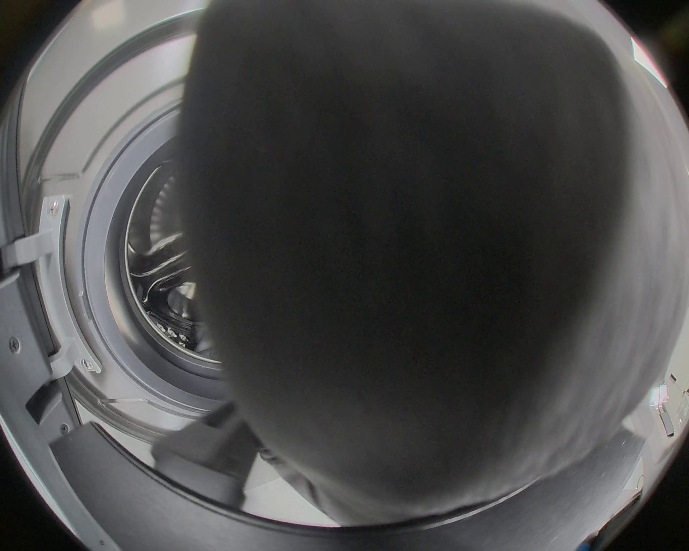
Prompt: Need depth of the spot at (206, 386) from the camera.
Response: The z-distance from the camera to the spot at (206, 386) is 15.7 centimeters.

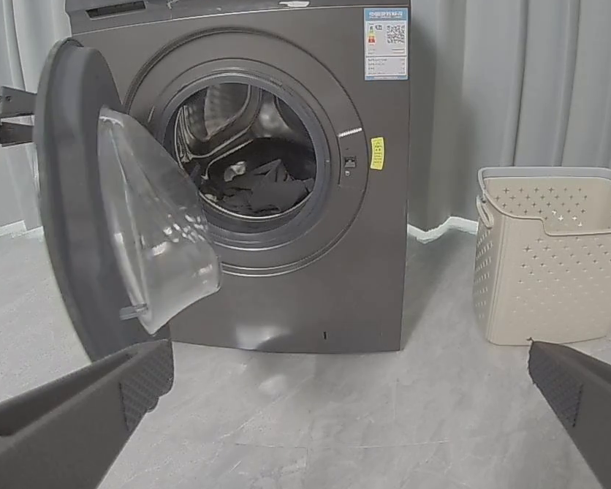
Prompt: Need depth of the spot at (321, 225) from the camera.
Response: The z-distance from the camera to the spot at (321, 225) is 68.5 centimeters.

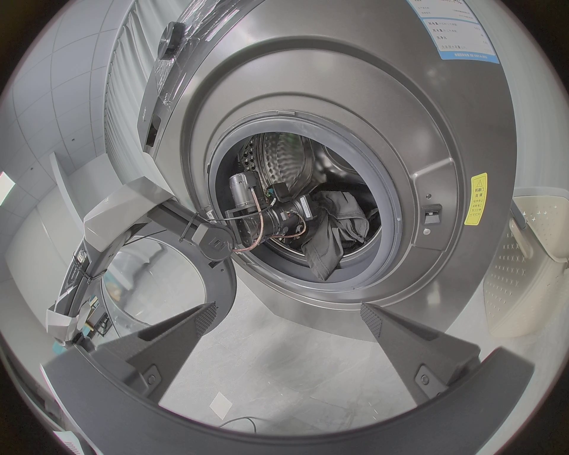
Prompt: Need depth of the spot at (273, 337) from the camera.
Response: The z-distance from the camera to the spot at (273, 337) is 54.2 centimeters.

